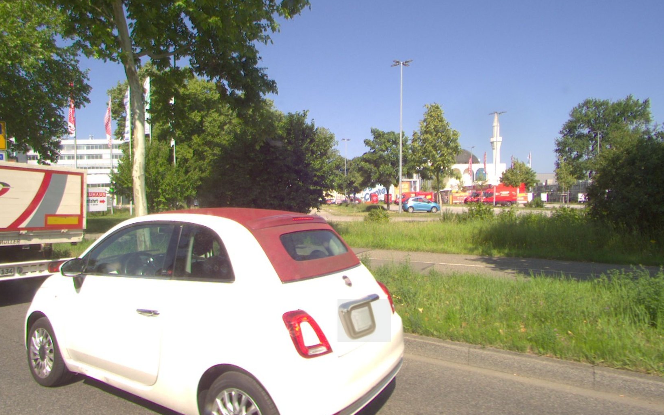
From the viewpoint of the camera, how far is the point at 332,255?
296 centimetres

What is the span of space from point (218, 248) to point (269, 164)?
45.9 feet

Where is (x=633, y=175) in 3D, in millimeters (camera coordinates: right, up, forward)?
(8356, 864, 11468)

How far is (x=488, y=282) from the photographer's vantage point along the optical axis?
654 centimetres

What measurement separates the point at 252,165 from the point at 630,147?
12.4 metres

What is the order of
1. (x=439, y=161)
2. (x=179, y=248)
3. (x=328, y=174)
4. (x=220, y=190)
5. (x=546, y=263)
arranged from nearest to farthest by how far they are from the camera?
(x=179, y=248) < (x=546, y=263) < (x=328, y=174) < (x=220, y=190) < (x=439, y=161)

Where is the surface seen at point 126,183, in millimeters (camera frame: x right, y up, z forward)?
(-11193, 1274, 21081)

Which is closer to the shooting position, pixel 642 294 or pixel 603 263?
pixel 642 294

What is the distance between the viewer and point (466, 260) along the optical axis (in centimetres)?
1060

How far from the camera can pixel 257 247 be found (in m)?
2.45

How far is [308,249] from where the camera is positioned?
2706mm

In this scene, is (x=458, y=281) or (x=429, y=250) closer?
(x=458, y=281)

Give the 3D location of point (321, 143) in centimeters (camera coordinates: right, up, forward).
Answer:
(-49, 271, 1751)

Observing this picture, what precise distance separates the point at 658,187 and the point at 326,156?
37.8ft

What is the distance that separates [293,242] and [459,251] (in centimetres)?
1020

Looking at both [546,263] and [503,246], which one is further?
[503,246]

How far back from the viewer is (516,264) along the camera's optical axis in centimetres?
988

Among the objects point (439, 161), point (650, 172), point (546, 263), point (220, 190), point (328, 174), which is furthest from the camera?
point (439, 161)

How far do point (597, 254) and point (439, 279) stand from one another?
5.46 meters

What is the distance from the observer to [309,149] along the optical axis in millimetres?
17425

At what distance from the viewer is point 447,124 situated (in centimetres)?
2142

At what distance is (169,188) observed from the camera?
21992mm

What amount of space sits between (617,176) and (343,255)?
1197 centimetres
